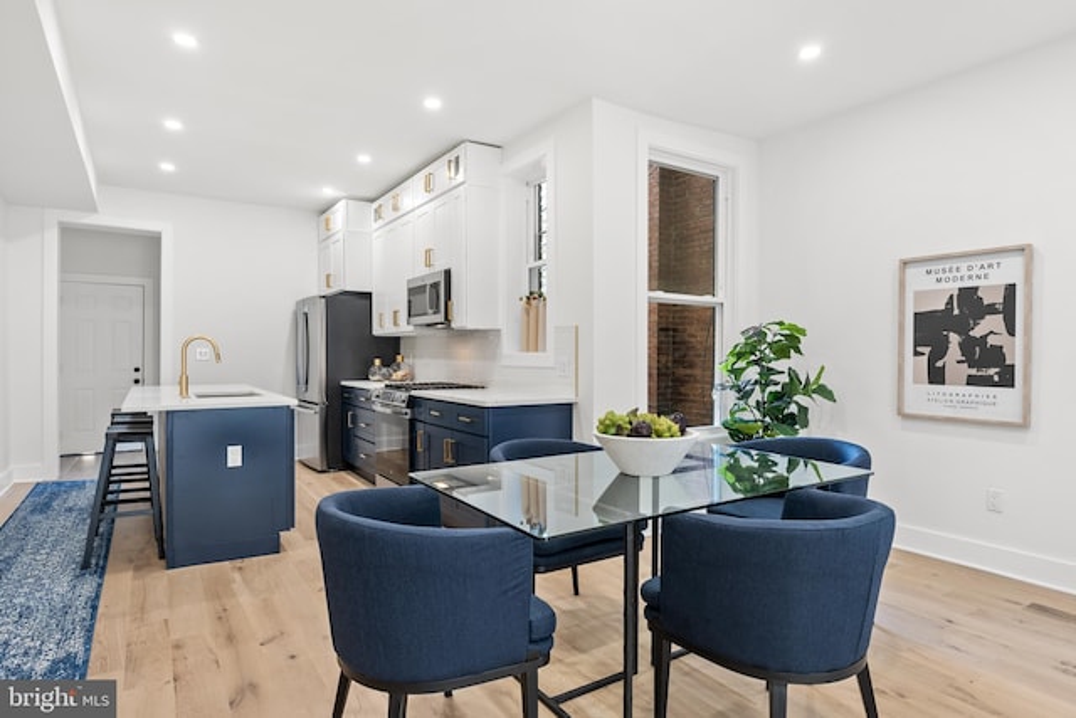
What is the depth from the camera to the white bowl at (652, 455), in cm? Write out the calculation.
Edge pixels: (596, 439), (696, 440)
Actual size parallel to the image plane ≈ 33.1 cm
Size in the image = √((696 − 596)² + (440 − 439)²) = 100 px
Focal length ≈ 620 px
Depth = focal length × actual size ÷ size in the image = 620 × 33.1 ÷ 100 = 205.2 cm
